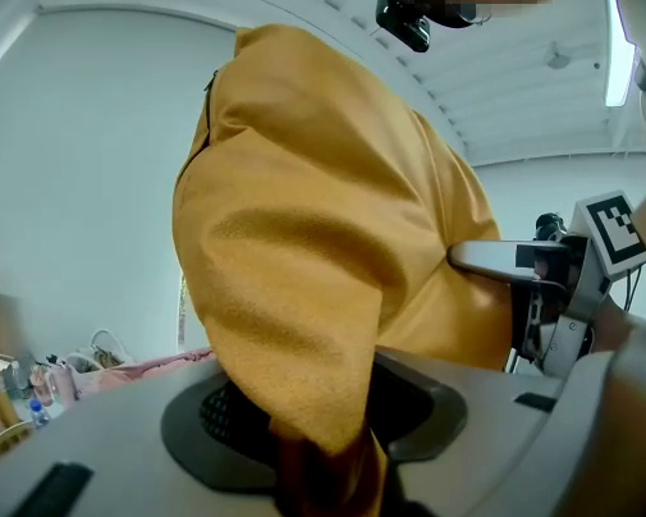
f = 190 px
At what distance from the camera does pixel column 163, row 248 appear? Report lengths in centimetres. Tell me briefly.
Maybe 66.7 cm.
Between pixel column 142, row 270 and pixel column 145, row 373, which is further from where the shot was taken? Tell me briefly.
Farther: pixel column 142, row 270
Compute the depth of pixel column 169, row 147 in camera coordinates. Report lengths in centimetres. Tell me briefly.
Looks like 64.0 cm.
please estimate depth for pixel column 131, row 225
Report lengths in centimetres. Tell me briefly.
Estimated at 57.6 cm.
Range to pixel column 145, row 371? Report lengths in centimetres. Answer in a sentence.
The camera is 36.0 cm from pixel column 145, row 371.
Where along the depth axis is pixel column 168, row 274, counting from the camera? Report lengths in centimetres. Tell me briefly.
Estimated at 68.4 cm.
